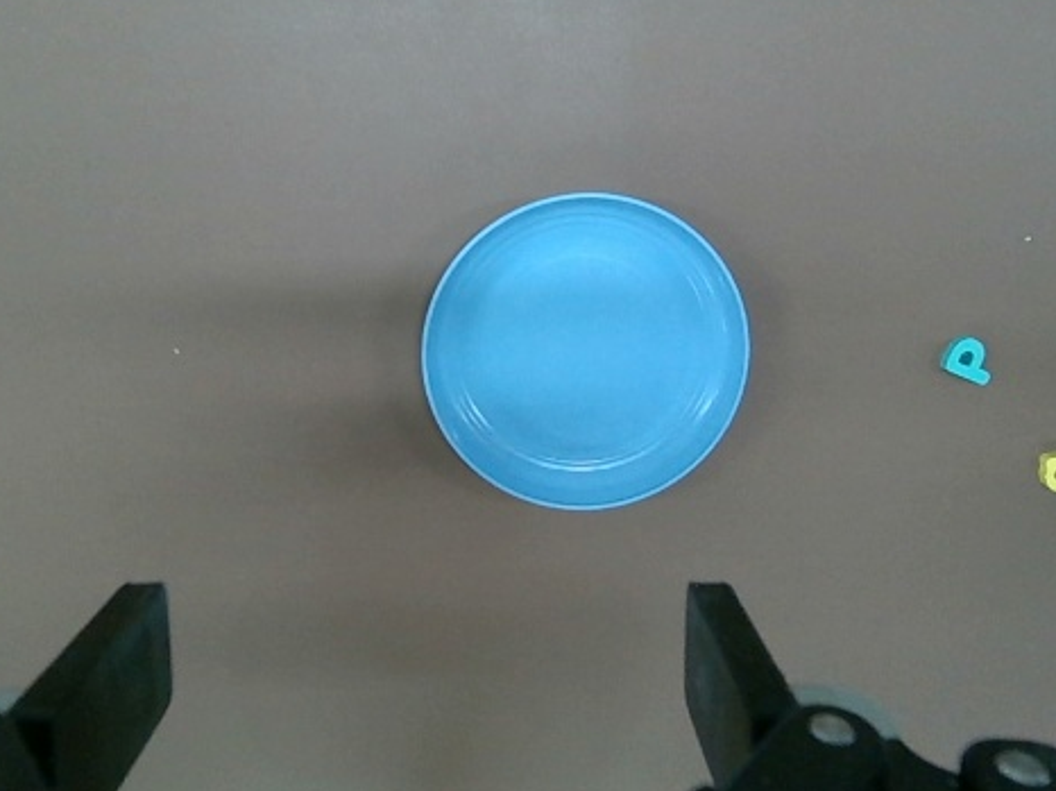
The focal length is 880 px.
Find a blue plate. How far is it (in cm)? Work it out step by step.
Location: (585, 334)
Edges: (470, 466), (699, 237)
Size in pixels = sqrt((699 - 470)^2 + (466 - 237)^2) = 324 px
Physical size: about 19.6 cm
Distance from the camera = focal length * physical size / size in pixels = 880 * 19.6 / 324 = 53.2 cm
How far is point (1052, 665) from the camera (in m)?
0.60
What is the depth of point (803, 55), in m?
0.53
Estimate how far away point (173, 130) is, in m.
0.52
